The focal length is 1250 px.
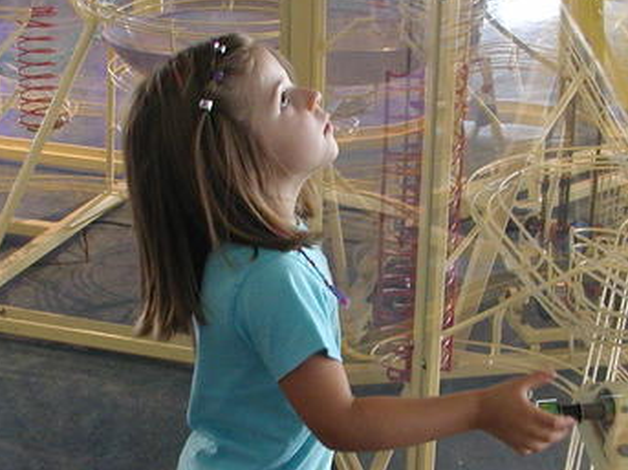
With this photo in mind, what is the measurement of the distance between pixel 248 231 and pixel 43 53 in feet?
5.61

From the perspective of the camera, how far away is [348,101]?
6.71 ft

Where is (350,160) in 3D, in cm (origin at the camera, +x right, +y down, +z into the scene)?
(6, -12, 205)

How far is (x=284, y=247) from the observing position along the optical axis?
1142 mm

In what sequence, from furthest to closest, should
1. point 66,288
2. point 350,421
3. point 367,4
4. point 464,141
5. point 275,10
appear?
1. point 66,288
2. point 275,10
3. point 367,4
4. point 464,141
5. point 350,421

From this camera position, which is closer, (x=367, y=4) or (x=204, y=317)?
(x=204, y=317)

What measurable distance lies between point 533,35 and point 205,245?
39cm

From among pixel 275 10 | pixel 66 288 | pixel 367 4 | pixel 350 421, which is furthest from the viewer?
pixel 66 288

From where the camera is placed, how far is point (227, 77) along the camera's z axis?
116 cm

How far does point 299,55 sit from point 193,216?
3.59 ft

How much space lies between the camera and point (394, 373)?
1857mm

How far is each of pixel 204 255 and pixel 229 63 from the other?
0.59ft

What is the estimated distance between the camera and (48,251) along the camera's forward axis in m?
3.15

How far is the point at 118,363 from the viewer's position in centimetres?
260

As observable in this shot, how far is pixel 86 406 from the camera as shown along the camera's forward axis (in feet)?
7.88

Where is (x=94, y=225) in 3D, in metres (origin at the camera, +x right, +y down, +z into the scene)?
(-0.59, -0.02, 3.38)

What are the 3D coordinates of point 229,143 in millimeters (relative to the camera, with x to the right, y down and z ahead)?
(-77, -83, 1146)

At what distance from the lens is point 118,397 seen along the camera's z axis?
244cm

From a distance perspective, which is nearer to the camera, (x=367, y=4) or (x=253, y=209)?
(x=253, y=209)

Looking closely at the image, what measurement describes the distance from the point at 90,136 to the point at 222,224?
2.51 m

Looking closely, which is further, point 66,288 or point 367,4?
point 66,288

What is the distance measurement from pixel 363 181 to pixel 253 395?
86 centimetres

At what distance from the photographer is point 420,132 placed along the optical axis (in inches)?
66.4
